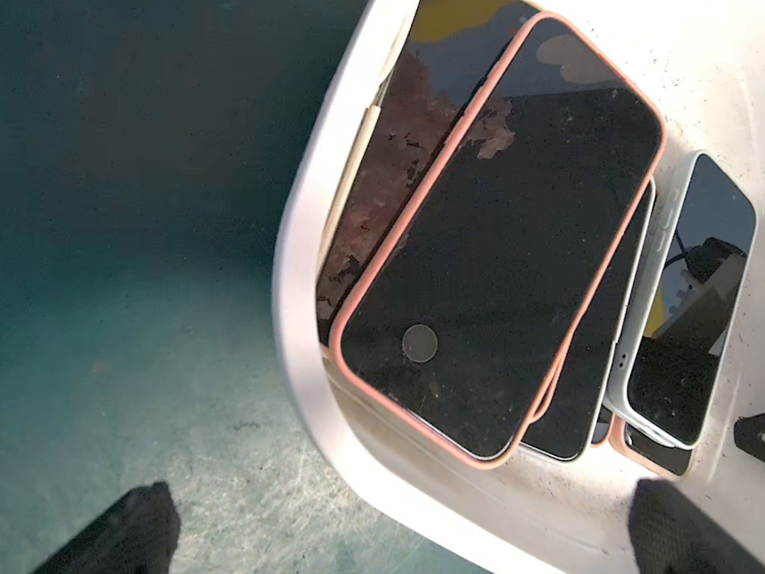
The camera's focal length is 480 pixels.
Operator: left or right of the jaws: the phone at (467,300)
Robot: right
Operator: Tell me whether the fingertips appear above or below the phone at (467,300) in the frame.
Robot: below
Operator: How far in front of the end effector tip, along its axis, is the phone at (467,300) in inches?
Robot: 3.0
